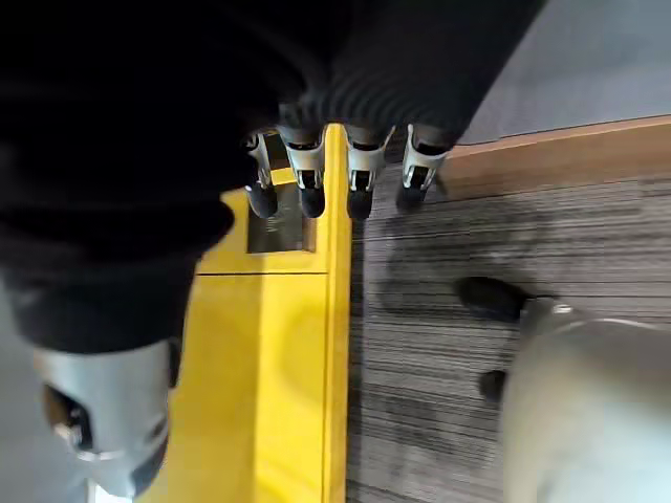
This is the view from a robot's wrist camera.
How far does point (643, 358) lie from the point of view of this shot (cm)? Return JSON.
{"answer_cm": 16.1}
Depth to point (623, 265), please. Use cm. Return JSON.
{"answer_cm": 53.0}
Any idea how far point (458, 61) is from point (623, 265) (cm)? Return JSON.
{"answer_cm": 65.5}
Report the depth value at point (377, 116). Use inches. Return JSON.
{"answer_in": 3.1}
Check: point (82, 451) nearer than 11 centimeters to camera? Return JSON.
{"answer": true}
